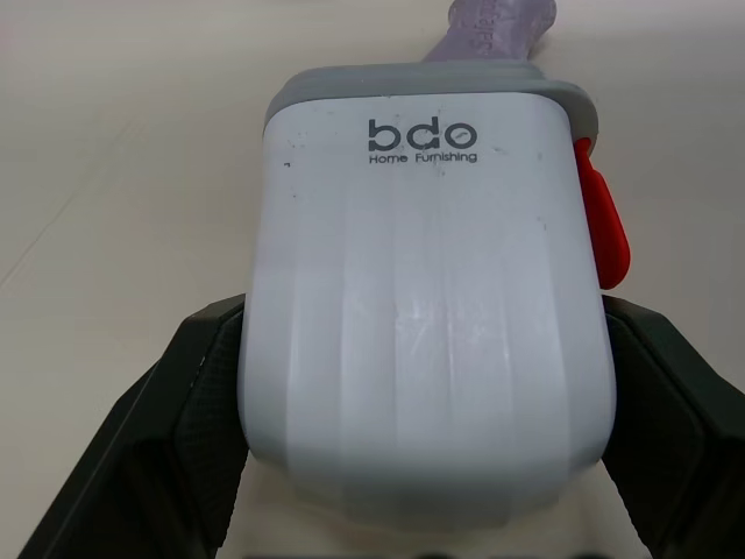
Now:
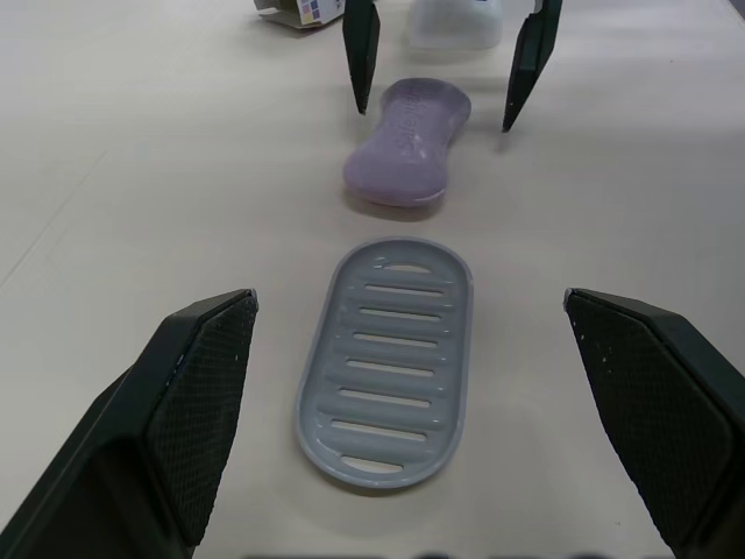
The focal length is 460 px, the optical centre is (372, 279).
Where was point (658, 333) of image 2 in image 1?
on the gripper
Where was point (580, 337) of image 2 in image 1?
on the gripper
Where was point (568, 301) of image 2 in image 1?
on the gripper
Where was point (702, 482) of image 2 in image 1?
on the gripper
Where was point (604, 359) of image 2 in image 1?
on the gripper
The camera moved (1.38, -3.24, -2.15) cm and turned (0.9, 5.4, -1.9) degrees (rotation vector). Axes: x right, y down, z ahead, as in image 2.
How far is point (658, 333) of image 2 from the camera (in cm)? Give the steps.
Match in image 1: it moves with the camera, so can't triangulate
Estimated depth ≈ 7.2 cm
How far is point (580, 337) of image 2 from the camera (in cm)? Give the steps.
Match in image 1: it moves with the camera, so can't triangulate
Estimated depth ≈ 9.9 cm
